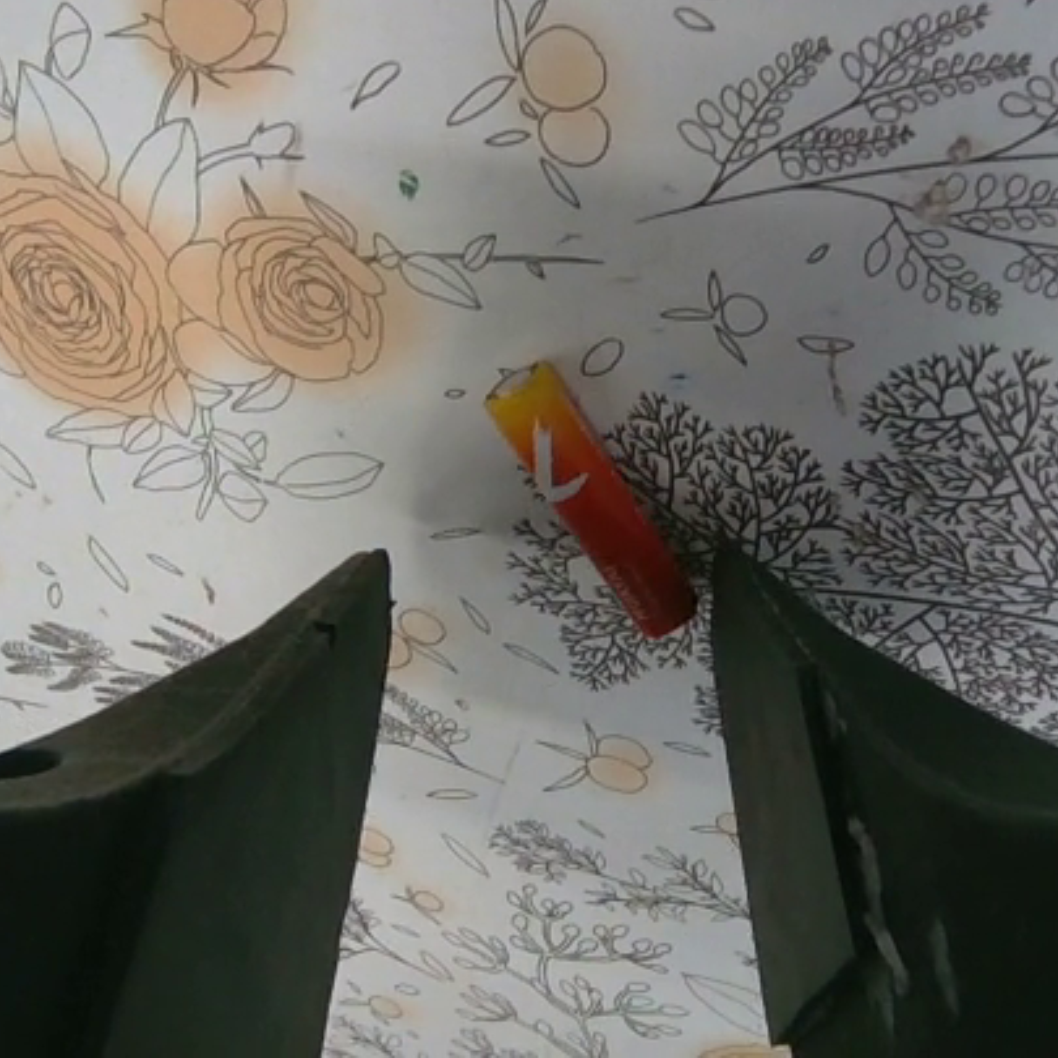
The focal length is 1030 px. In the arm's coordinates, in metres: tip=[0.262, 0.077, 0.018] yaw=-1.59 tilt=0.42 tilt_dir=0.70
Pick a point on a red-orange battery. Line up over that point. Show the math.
Red-orange battery: at (534, 406)
Where the gripper would land: (567, 538)
Offset right in the picture ≈ -0.003 m
Offset up in the picture ≈ 0.025 m
Picture right, in the arm's axes = (cos(yaw), sin(yaw)) = (cos(-1.59), sin(-1.59)) = (-0.019, -1.000)
Picture up, in the arm's axes = (-sin(yaw), cos(yaw)) = (1.000, -0.019)
Move = offset right * picture right + offset up * picture up = -0.003 * (-0.019, -1.000) + 0.025 * (1.000, -0.019) = (0.025, 0.003) m
New position = tip + move = (0.262, 0.077) + (0.025, 0.003) = (0.287, 0.080) m
Length of the move = sqrt(0.025^2 + 0.003^2) = 0.025 m
Lined up already (within 0.02 m)? 0.025 >= 0.02, so no
